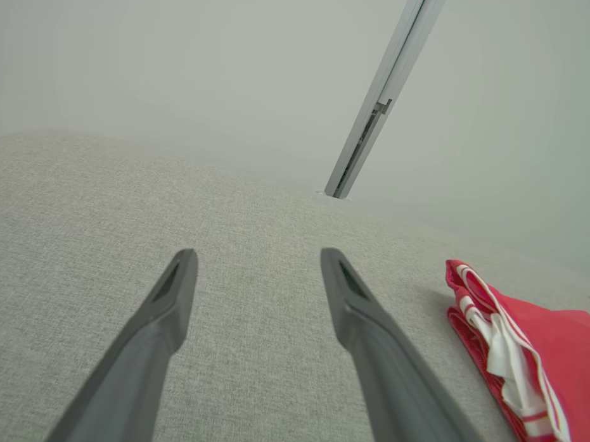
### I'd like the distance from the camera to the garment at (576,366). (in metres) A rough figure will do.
0.25 metres

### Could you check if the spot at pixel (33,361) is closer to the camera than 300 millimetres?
yes

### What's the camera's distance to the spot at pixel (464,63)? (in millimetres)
728 millimetres

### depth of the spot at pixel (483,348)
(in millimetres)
256 millimetres

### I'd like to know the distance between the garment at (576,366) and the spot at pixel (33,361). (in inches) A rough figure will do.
15 inches

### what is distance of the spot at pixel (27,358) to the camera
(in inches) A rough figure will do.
6 inches

